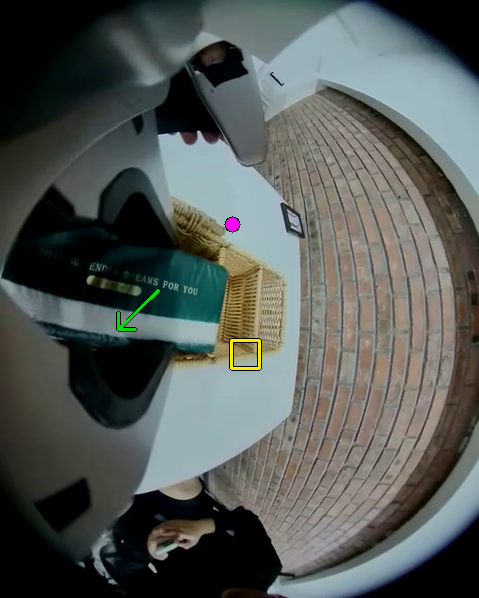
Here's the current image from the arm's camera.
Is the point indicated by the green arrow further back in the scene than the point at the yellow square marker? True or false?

false

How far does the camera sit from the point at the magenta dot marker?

The camera is 28.3 centimeters from the point at the magenta dot marker.

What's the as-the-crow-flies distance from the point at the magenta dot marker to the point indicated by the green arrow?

About 27.8 centimeters, straight-line.

